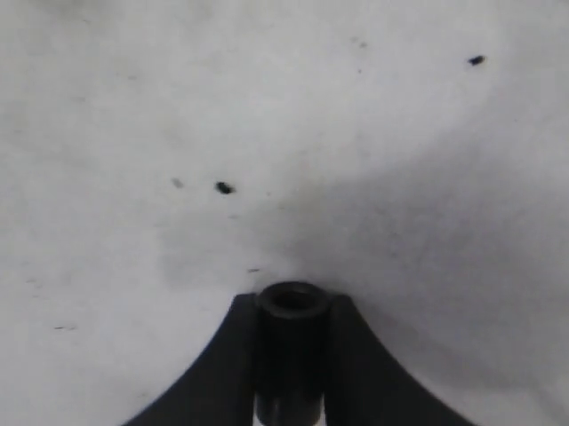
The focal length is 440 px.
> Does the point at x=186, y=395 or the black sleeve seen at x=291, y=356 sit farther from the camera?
black sleeve seen at x=291, y=356
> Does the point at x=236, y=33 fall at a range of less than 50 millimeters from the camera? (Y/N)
N.
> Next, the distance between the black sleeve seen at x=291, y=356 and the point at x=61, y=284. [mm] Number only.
75
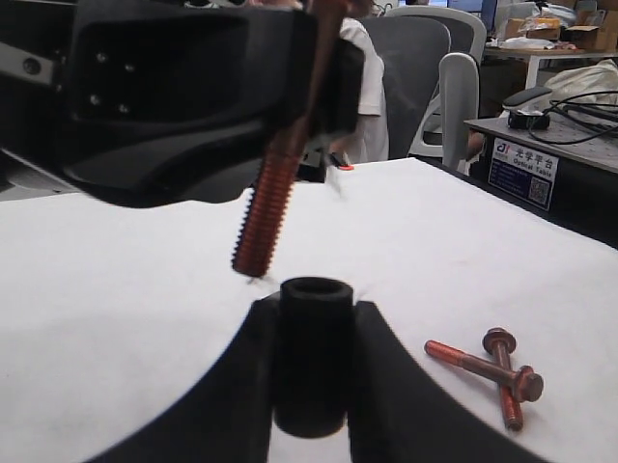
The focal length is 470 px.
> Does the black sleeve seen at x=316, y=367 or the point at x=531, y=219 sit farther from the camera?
point at x=531, y=219
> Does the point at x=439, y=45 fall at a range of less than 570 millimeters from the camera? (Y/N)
N.
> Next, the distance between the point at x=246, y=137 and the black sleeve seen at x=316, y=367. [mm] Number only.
53
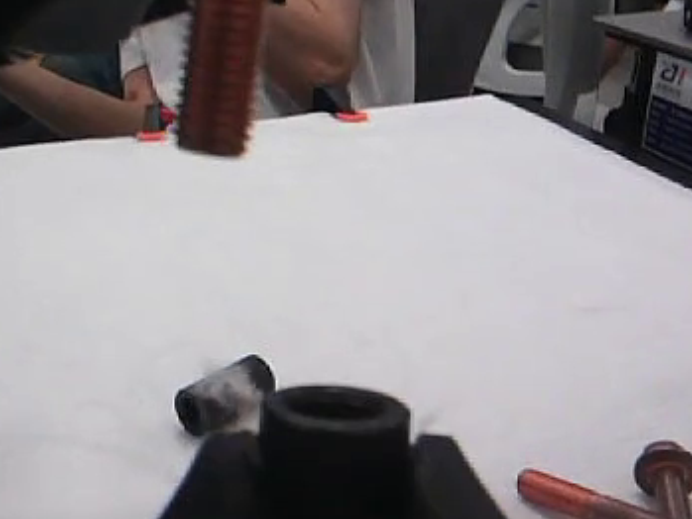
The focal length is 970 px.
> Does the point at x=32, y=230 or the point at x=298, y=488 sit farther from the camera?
point at x=32, y=230
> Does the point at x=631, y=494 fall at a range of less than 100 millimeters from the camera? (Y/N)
N.
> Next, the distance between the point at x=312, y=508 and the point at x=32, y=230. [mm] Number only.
429
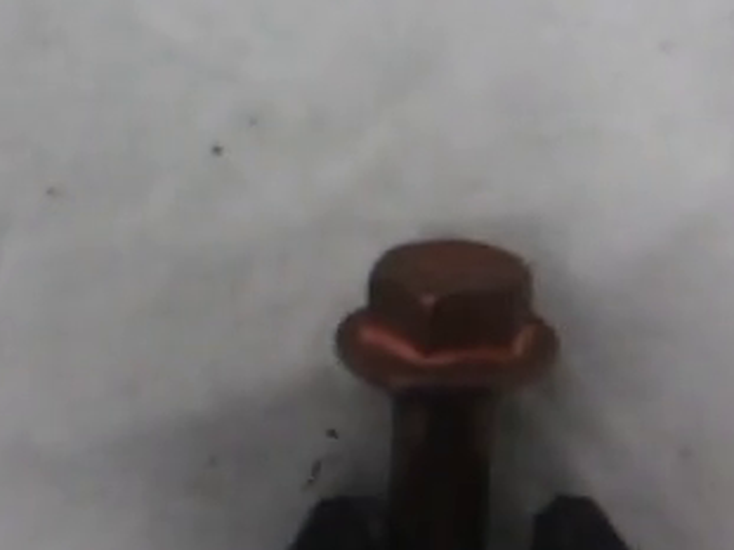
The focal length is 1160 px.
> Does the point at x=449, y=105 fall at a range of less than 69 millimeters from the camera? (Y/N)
N.
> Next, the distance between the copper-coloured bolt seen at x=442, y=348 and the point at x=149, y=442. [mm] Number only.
38
